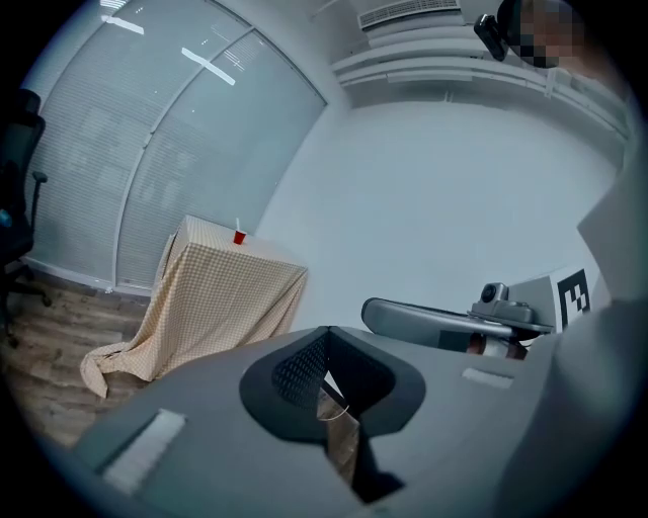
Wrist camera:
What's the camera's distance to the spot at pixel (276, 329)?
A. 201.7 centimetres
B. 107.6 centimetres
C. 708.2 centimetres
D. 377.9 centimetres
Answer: B
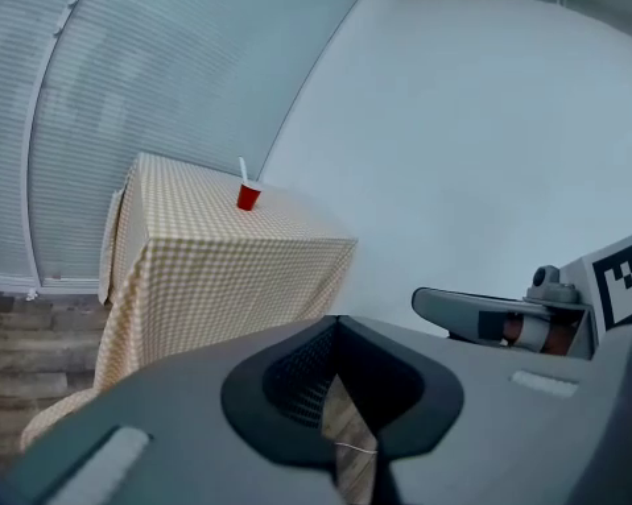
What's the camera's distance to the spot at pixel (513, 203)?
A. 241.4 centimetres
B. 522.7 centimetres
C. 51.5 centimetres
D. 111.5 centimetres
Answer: C
